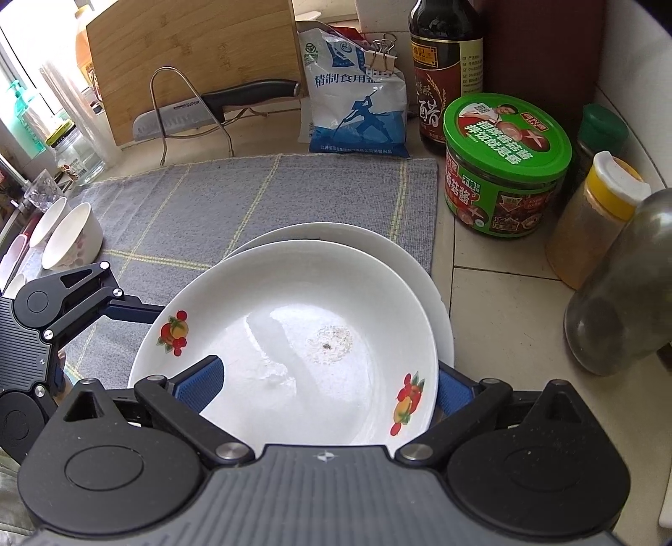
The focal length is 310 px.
camera range gap the salt bag at (357, 109) over the dark vinegar bottle at (445, 84) (cm) = 6.3
direct distance the salt bag at (357, 109)–point (153, 129) (cm) = 31.8
3D distance between the grey mat at (252, 198) and the dark vinegar bottle at (445, 84) (cm) = 22.2
the grey mat at (252, 198) distance from viewpoint (cm) = 31.6
range to the green-lidded jar at (504, 168) (cm) = 16.6
distance camera to point (551, 157) (cm) = 16.1
